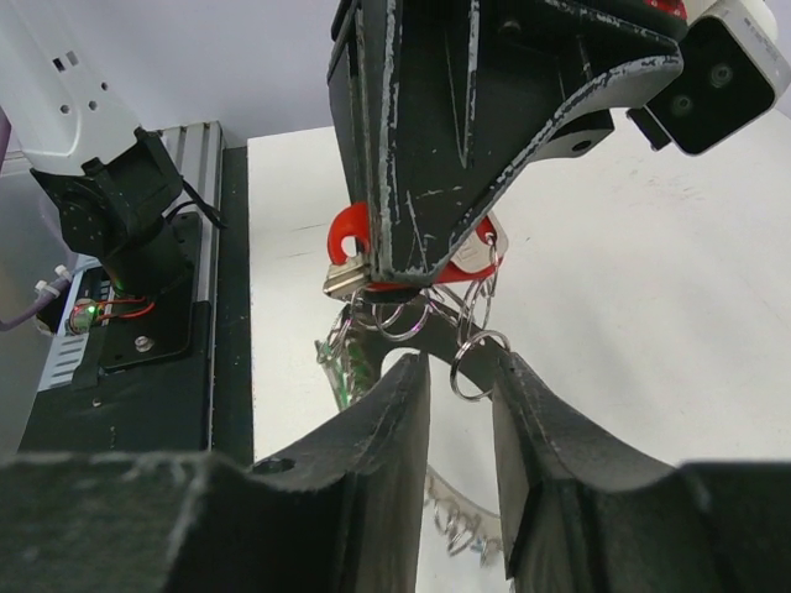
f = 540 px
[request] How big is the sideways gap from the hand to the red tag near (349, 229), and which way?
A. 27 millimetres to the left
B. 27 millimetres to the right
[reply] A.
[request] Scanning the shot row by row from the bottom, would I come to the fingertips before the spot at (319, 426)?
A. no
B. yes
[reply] A.
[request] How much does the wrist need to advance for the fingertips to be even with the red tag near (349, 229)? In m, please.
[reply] 0.015 metres
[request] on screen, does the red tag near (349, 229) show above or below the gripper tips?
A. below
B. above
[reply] B.
